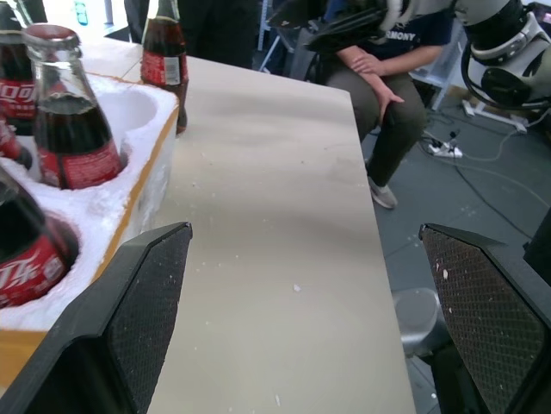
How far back from the lens is the point at <91, 260>?
About 195 mm.
Give me the range from the camera to the point at <96, 299>.
About 62 mm.
Distance, the point at <135, 393> to the point at <96, 299>?
About 20 mm.
What is the distance between the camera and the point at <140, 346>?
About 67 mm.
